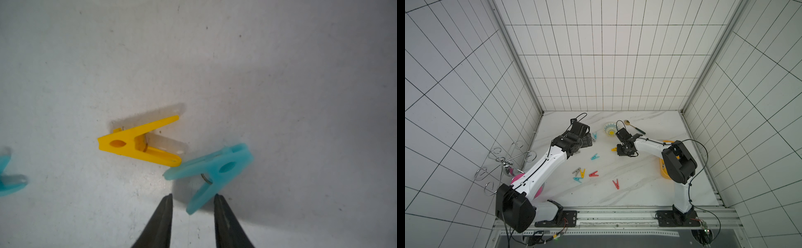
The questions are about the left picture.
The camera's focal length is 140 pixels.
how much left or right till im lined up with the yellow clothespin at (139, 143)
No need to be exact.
left: 4 cm
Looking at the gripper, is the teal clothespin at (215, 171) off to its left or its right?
right
